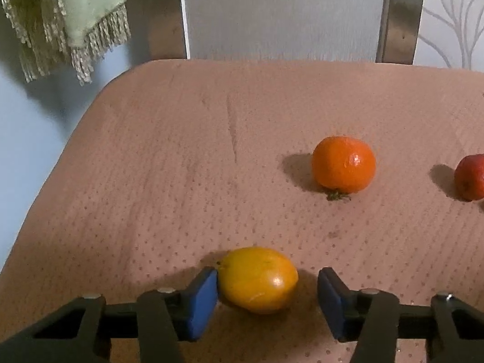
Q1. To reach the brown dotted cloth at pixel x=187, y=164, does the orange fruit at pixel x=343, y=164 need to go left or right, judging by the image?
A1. Left.

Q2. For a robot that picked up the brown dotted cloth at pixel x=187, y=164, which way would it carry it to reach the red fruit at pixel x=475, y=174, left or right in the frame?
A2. Right.

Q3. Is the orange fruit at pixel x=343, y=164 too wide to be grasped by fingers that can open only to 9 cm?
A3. No.

